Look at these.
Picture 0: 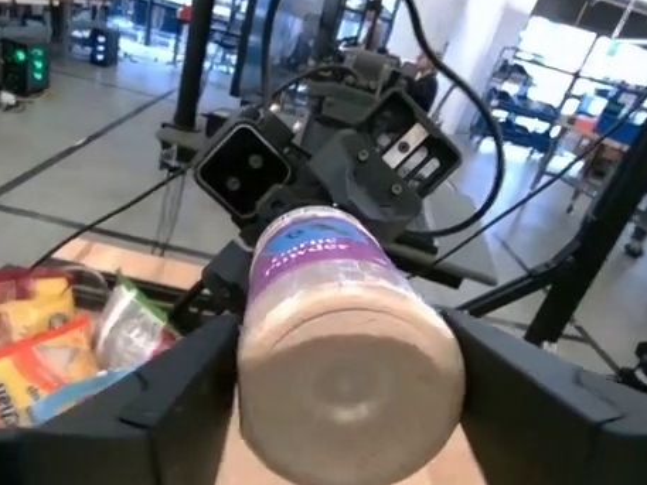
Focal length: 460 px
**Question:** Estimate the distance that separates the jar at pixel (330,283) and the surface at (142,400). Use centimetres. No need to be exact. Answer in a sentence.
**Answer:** From the jar at pixel (330,283) to the surface at (142,400) it is 4cm.

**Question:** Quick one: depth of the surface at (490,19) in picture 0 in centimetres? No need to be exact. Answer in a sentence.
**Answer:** In camera coordinates, the surface at (490,19) in picture 0 has a depth of 478cm.

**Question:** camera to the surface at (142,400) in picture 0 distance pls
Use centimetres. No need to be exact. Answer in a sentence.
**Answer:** Seen from the camera, the surface at (142,400) in picture 0 lies at a depth of 6cm.

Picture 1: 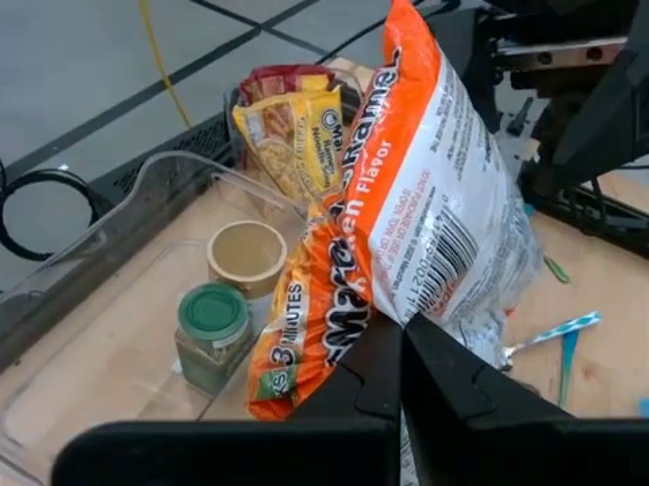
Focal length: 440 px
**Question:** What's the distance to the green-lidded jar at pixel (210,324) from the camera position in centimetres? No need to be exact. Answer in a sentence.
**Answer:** The depth of the green-lidded jar at pixel (210,324) is 29cm.

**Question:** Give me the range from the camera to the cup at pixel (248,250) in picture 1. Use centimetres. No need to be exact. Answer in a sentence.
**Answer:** The distance between the camera and the cup at pixel (248,250) in picture 1 comes out to 33cm.

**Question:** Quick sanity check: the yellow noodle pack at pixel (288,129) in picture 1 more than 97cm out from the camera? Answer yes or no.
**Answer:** no

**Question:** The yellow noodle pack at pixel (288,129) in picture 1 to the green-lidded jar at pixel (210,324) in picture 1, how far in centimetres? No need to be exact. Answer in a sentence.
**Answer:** Taking depth into account, the yellow noodle pack at pixel (288,129) in picture 1 and the green-lidded jar at pixel (210,324) in picture 1 are 24cm apart.

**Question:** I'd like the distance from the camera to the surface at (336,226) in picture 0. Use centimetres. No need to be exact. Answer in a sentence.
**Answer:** The surface at (336,226) in picture 0 sits 13cm from the camera.

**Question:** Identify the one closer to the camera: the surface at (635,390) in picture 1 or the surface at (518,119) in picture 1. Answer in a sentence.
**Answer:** Of the surface at (635,390) in picture 1 and the surface at (518,119) in picture 1, the shallower in depth is the surface at (635,390) in picture 1.

